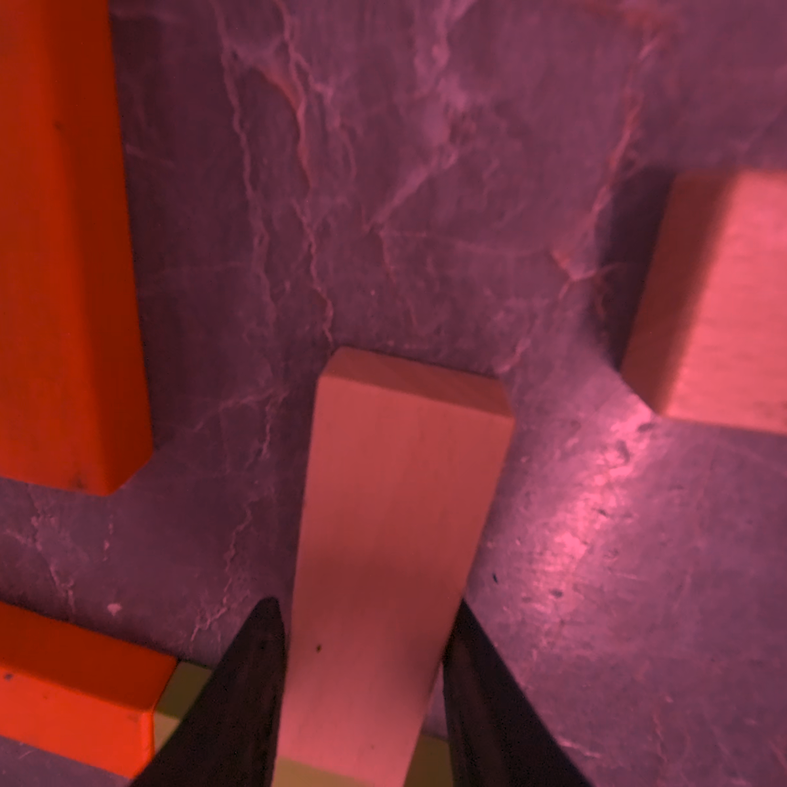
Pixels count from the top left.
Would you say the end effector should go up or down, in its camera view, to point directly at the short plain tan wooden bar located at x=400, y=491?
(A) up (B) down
(A) up
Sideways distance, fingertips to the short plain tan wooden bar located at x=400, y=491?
right by 0.2 inches
